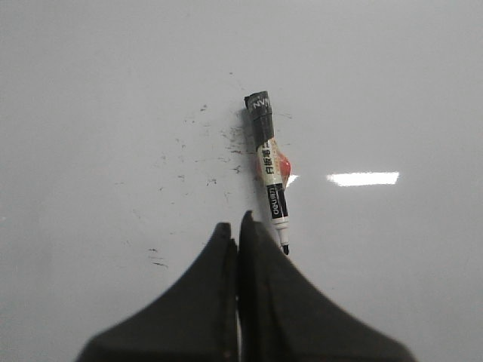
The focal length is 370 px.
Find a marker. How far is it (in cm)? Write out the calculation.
Pixel: (272, 160)
Opposite edges: (258, 93), (288, 227)
Span in pixels = √((288 - 258)² + (227 - 93)²) = 137 px
Actual span ≈ 11.9 cm
Depth = focal length × actual span / span in pixels = 370 × 11.9 / 137 = 32.1 cm
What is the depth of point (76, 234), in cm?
33.8
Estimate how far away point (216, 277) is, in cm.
8.7
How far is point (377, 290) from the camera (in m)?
0.33
